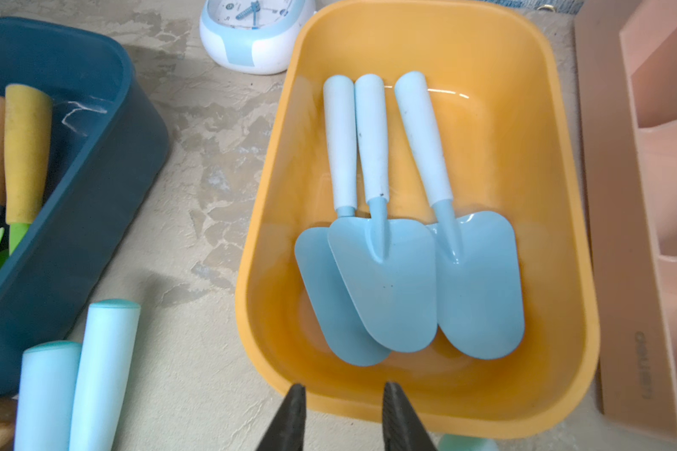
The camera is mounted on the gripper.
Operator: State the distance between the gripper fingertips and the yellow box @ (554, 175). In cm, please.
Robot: 15.9
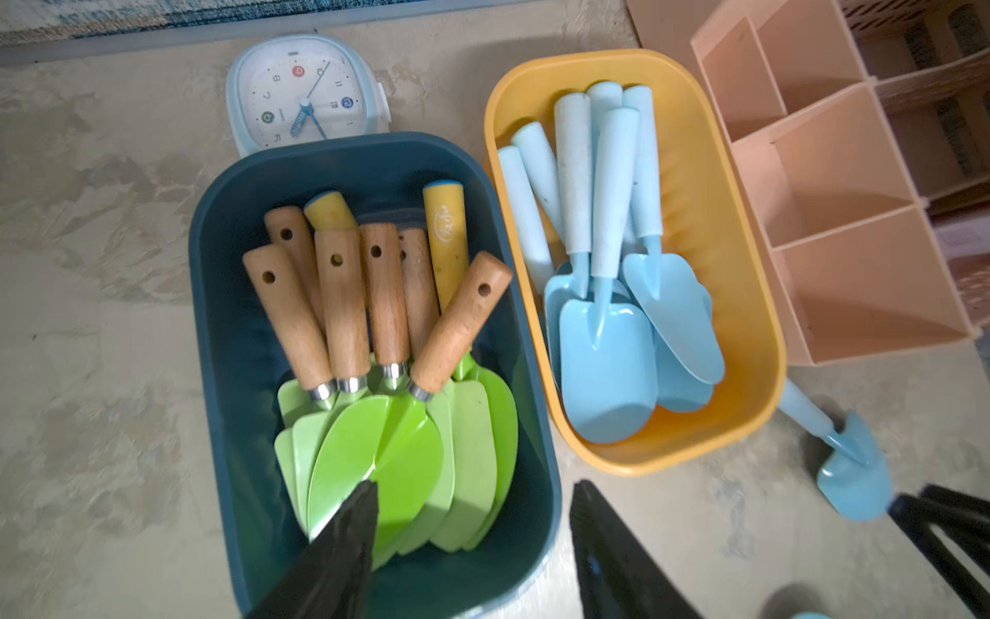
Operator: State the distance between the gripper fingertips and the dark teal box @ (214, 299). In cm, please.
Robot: 16.5
